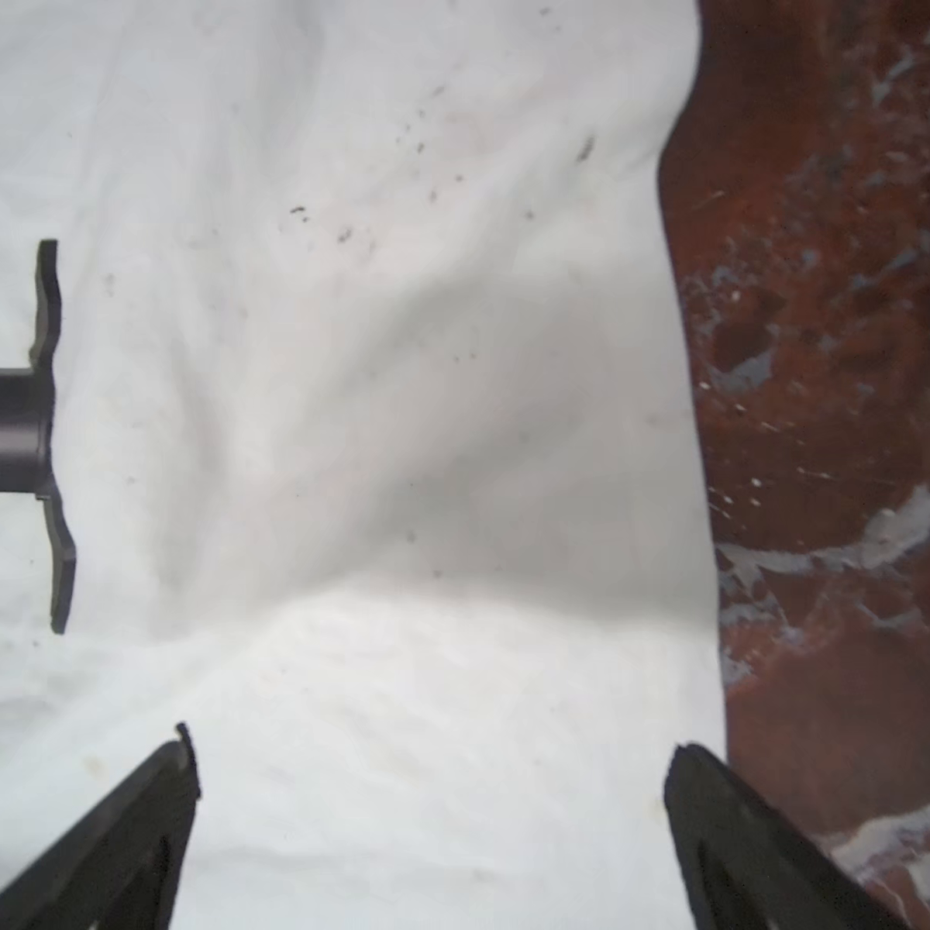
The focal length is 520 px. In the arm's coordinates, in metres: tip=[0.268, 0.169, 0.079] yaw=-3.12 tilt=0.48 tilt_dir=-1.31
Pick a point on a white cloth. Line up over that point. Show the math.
White cloth: at (379, 470)
Spot straight below the gripper: (447, 640)
Gap right in the picture ≈ -0.021 m
Gap up in the picture ≈ 0.049 m
Picture right, in the arm's axes = (cos(yaw), sin(yaw)) = (cos(-3.12), sin(-3.12)) = (-1.000, -0.022)
Picture up, in the arm's axes = (-sin(yaw), cos(yaw)) = (0.022, -1.000)
Move = gap right · picture right + gap up · picture up = -0.021 · (-1.000, -0.022) + 0.049 · (0.022, -1.000) = (0.022, -0.049) m
Target = tip + move = (0.268, 0.169) + (0.022, -0.049) = (0.290, 0.120) m
Length of the move = √(0.022² + (-0.049)²) = 0.054 m
Lined up already (within 0.02 m)? 0.054 ≥ 0.02, so no
